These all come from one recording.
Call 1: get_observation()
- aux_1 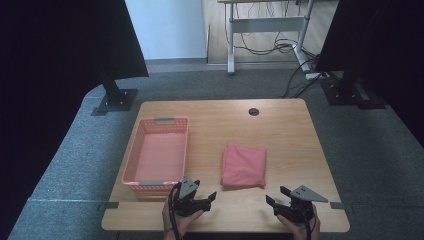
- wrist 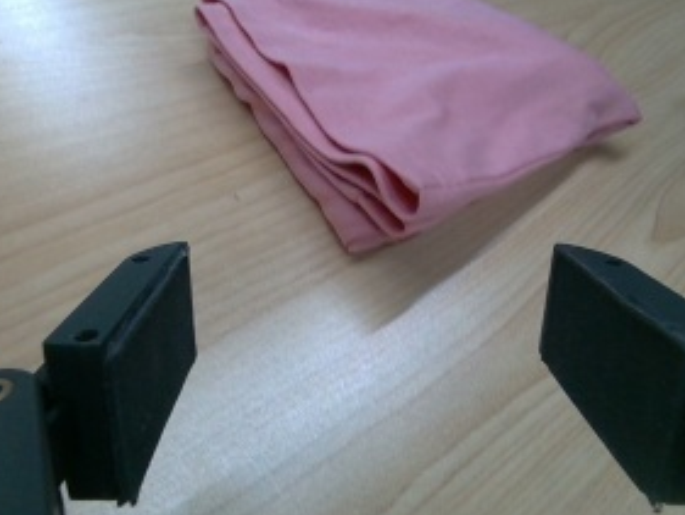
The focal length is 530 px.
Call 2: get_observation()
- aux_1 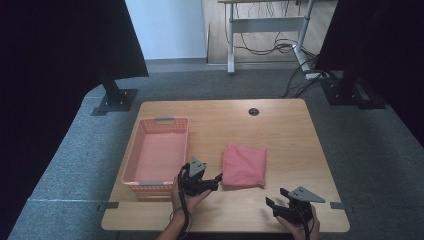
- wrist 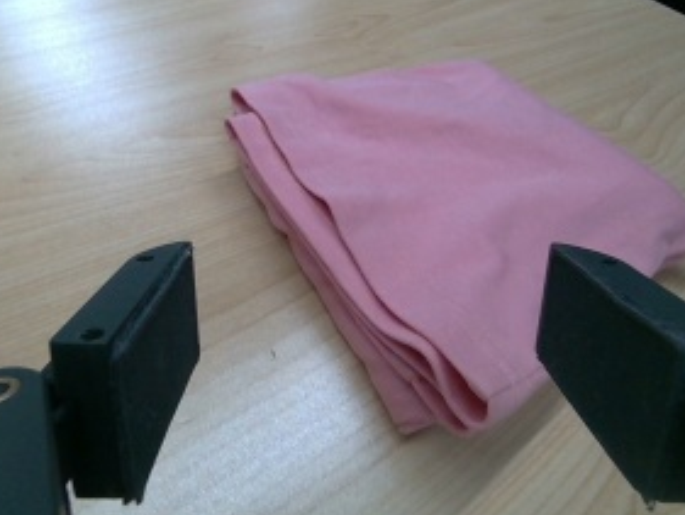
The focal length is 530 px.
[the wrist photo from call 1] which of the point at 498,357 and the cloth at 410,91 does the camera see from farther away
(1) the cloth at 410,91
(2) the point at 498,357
1
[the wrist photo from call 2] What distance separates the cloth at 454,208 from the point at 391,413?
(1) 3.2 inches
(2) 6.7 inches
1
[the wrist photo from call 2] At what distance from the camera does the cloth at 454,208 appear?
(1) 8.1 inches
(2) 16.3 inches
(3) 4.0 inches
1
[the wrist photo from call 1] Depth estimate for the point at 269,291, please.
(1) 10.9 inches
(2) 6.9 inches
2
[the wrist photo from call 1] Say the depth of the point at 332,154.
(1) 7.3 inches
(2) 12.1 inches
1
